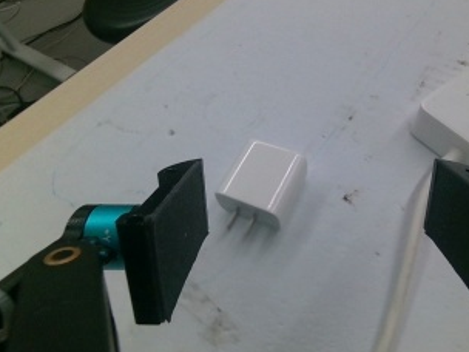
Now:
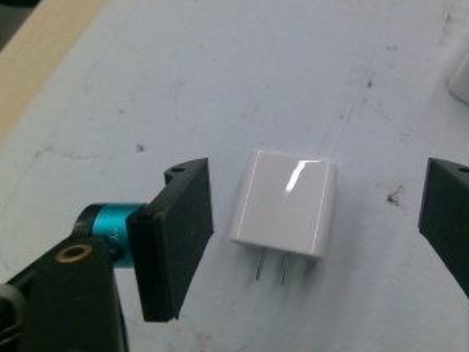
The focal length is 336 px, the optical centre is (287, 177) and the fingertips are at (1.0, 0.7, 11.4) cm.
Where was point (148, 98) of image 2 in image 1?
[187, 101]
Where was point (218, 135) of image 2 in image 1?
[229, 133]
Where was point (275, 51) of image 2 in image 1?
[287, 85]
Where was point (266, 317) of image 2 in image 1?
[228, 262]
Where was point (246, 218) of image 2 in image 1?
[233, 181]
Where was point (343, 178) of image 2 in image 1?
[313, 176]
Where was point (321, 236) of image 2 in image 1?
[280, 202]
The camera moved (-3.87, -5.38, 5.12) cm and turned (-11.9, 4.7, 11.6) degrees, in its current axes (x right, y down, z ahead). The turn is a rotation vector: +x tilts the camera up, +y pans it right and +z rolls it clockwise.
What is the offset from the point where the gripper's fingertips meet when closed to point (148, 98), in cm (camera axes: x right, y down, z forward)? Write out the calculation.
Same point in image 1: (187, 101)
Lens distortion: small
Corrected for the turn = (187, 101) rotated by (11.9, -4.7, -11.6) degrees = (126, 47)
Disparity in y = 47 − 98 = -51 px
Pixels from centre = 47 − 177 = -130 px
Depth = (focal length × move down − pixels from centre × move ahead) / disparity = (336 × (-5.38) − (-130) × 5.12) / (-51) = (-1807.68 − (-665.6)) / (-51) = -1142.08 / (-51) = 22.4 cm
Right of the camera = (x − centre x) × depth / focal length = (148 − 287) × 22.4 / 336 = -9.3 cm
Down from the camera = (y − centre y) × depth / focal length = (98 − 177) × 22.4 / 336 = -5.3 cm
From the fingertips = (right, down, depth) − fingertips = (-9.3, -5.3, 22.4) − (1.0, 0.7, 11.4) = (-10.3, -6.0, 11.0) cm
Between the fingers? no
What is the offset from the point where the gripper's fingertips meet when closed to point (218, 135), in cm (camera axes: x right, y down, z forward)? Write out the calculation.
Same point in image 1: (229, 133)
Lens distortion: small
Corrected for the turn = (229, 133) rotated by (11.9, -4.7, -11.6) degrees = (181, 74)
Disparity in y = 74 − 135 = -61 px
Pixels from centre = 74 − 177 = -103 px
Depth = (focal length × move down − pixels from centre × move ahead) / disparity = (336 × (-5.38) − (-103) × 5.12) / (-61) = (-1807.68 − (-527.36)) / (-61) = -1280.32 / (-61) = 21.0 cm
Right of the camera = (x − centre x) × depth / focal length = (218 − 287) × 21.0 / 336 = -4.3 cm
Down from the camera = (y − centre y) × depth / focal length = (135 − 177) × 21.0 / 336 = -2.6 cm
From the fingertips = (right, down, depth) − fingertips = (-4.3, -2.6, 21.0) − (1.0, 0.7, 11.4) = (-5.3, -3.3, 9.6) cm
Between the fingers? no
